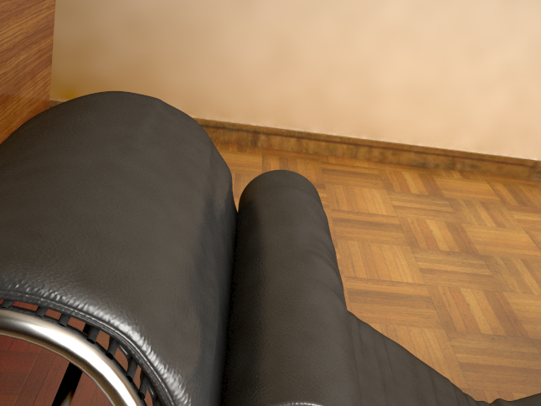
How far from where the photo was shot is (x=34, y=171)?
782 millimetres

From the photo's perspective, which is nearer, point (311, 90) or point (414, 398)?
point (414, 398)

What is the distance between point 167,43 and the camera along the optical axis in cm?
321

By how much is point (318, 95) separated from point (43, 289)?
9.16 ft

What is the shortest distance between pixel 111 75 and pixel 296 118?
0.84 meters

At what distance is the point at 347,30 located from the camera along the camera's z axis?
319 centimetres

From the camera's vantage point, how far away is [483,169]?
11.3 ft

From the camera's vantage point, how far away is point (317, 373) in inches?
26.9

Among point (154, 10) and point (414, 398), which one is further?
point (154, 10)

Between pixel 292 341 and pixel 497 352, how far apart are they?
4.94 feet

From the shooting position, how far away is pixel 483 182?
3.35 meters

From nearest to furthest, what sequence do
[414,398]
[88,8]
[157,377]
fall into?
[157,377]
[414,398]
[88,8]

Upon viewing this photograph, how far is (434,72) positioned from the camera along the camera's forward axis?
3.27 m

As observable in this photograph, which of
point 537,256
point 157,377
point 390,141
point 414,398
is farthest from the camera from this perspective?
point 390,141

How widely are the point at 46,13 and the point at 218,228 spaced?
1611 millimetres

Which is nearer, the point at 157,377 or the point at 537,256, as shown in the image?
the point at 157,377

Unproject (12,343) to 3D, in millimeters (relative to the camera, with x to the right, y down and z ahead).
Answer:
(-602, 324, 1857)

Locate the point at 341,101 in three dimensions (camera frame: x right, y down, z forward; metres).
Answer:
(0.32, -0.46, 3.32)

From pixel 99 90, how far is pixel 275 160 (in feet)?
2.73

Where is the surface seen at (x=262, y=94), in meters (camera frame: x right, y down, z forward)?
(-0.04, -0.49, 3.30)

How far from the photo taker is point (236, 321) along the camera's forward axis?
2.65 ft

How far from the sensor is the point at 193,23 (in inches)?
125

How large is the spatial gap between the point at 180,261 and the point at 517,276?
6.59 feet
